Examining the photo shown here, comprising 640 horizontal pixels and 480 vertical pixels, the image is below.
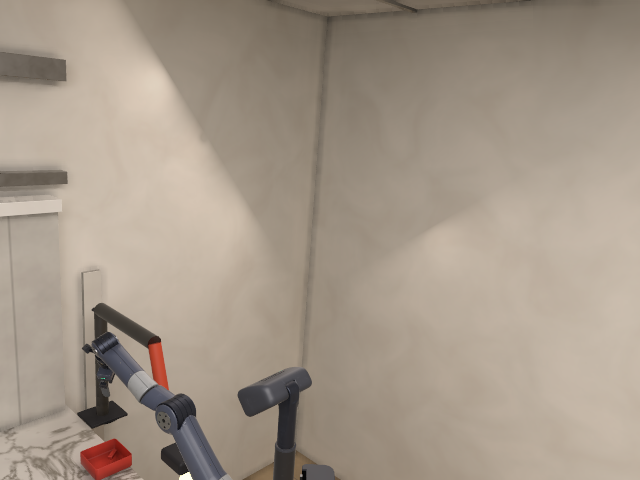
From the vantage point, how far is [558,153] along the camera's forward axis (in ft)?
7.677

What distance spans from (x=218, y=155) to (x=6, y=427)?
5.006ft

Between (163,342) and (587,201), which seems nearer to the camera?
(587,201)

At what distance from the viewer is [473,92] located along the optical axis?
257.1 cm

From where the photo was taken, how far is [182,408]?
5.202ft

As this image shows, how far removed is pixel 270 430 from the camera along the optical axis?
11.588ft

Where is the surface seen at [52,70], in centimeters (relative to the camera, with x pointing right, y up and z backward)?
(-100.8, 63.9, -203.0)

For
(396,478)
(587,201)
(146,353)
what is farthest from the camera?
(396,478)

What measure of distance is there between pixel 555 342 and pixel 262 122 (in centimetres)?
183.5

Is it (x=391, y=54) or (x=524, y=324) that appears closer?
(x=524, y=324)

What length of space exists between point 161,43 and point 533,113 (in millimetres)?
1687

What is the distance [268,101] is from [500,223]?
1.375m

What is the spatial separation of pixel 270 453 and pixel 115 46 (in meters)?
2.646

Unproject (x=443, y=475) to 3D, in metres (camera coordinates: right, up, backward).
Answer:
(0.676, -1.290, -2.950)

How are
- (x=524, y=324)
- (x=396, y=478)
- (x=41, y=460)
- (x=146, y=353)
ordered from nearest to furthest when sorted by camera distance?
(x=41, y=460) < (x=524, y=324) < (x=146, y=353) < (x=396, y=478)

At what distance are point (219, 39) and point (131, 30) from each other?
46.1 cm

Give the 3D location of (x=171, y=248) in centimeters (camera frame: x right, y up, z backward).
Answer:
(-73.8, -4.2, -267.7)

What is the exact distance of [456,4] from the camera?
8.332 ft

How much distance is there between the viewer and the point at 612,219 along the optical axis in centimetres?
222.6

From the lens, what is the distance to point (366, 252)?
3132mm

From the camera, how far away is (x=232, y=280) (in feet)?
9.893

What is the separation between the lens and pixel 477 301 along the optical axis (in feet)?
8.815

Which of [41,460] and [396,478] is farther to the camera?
[396,478]
